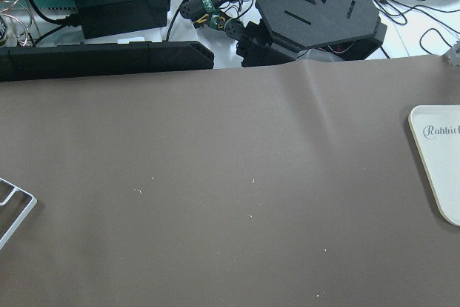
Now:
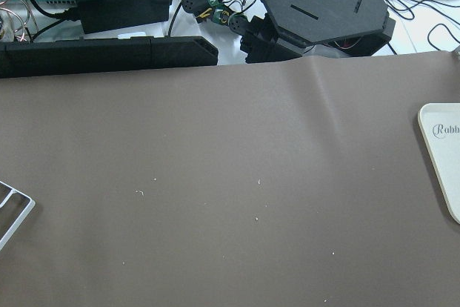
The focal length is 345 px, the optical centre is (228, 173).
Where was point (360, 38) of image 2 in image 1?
[353, 43]
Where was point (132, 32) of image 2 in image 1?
[131, 37]
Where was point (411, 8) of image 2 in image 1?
[404, 13]
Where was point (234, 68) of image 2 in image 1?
[230, 72]
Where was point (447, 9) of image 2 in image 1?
[438, 14]
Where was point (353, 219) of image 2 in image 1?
[345, 217]
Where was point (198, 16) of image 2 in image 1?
[195, 22]
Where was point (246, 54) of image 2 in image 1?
[242, 58]
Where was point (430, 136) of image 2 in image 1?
[420, 137]
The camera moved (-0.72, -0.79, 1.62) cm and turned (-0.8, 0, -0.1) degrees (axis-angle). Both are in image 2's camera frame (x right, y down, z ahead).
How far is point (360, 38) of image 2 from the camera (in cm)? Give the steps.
Match in image 1: (353, 43)
Lens distortion: small
With the camera's turn undone = (353, 43) rotated by (0.8, 0, 0.1) degrees = (354, 38)
Parallax in x = 354 - 360 = -6 px, too small to triangulate
Depth by eye: about 69.4 cm
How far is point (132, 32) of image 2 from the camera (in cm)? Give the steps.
Match in image 1: (131, 37)
Lens distortion: small
With the camera's turn undone = (131, 37) rotated by (0.8, 0, 0.1) degrees = (131, 31)
Parallax in x = 131 - 132 = -1 px, too small to triangulate
Depth by eye: about 66.8 cm
